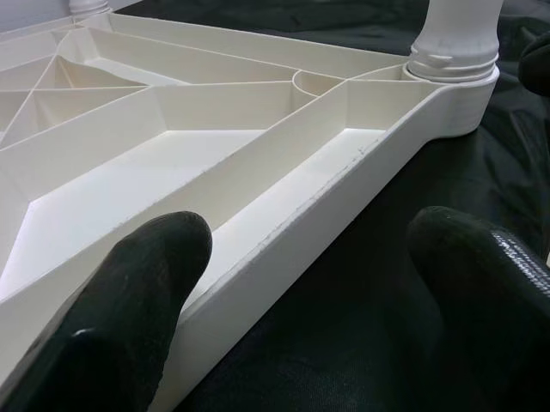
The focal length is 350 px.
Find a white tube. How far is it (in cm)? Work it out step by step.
Pixel: (455, 49)
Edge pixels: (419, 36), (497, 43)
Size in the image = sqrt((497 - 419)**2 + (43 - 36)**2) = 78 px
Real size ~ 4.3 cm
Distance from the camera = focal length * real size / size in the image = 350 * 4.3 / 78 = 19.3 cm
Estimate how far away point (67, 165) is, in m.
0.21
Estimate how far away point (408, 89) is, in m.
0.21
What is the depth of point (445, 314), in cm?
8.5
